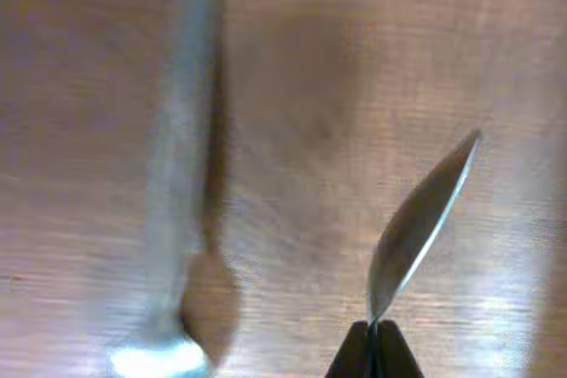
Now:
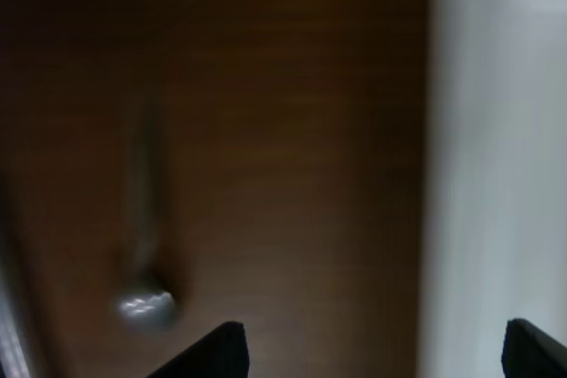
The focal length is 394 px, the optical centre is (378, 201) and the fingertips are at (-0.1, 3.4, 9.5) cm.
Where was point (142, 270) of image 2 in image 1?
[160, 305]
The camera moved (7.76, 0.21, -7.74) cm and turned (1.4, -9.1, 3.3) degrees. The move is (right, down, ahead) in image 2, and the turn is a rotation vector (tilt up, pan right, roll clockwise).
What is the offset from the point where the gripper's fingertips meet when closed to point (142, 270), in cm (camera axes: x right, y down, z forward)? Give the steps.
In image 1: (160, 305)
Lens distortion: small
With the camera's turn undone = (160, 305) rotated by (-1.4, 9.1, -3.3) degrees = (241, 318)
Disparity in x = 241 − 142 = 99 px
Pixels from centre = 241 − 378 = -137 px
Depth = (focal length × move right − pixels from centre × move ahead) / disparity = (394 × 7.76 − (-137) × (-7.74)) / 99 = (3057.44 − 1060.38) / 99 = 1997.06 / 99 = 20.2 cm
Right of the camera ≈ -12.3 cm
Down from the camera ≈ 3.6 cm
Offset = (right, down, depth) − fingertips = (-12.3, 3.6, 20.2) − (-0.1, 3.4, 9.5) = (-12.2, 0.2, 10.7) cm
Would closing now pinch that exact spot? no
